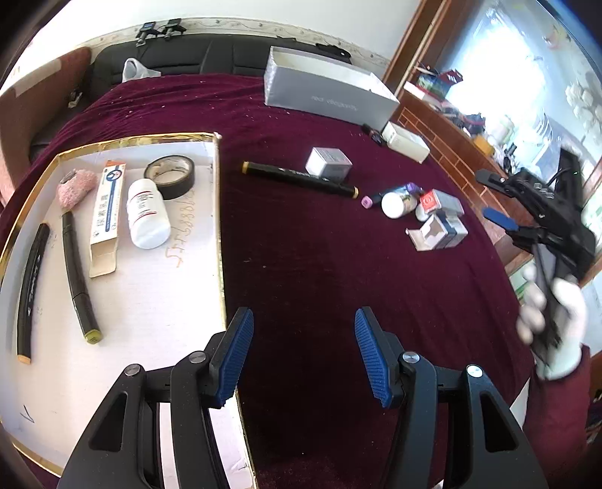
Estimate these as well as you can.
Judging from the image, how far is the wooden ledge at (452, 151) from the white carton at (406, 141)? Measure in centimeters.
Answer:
70.8
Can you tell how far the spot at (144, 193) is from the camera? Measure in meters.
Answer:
0.159
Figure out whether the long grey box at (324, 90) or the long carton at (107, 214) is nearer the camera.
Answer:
long carton
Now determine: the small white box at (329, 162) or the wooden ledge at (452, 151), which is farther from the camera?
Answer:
wooden ledge
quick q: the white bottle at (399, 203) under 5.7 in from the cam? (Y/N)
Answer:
N
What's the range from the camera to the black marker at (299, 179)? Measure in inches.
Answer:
10.5
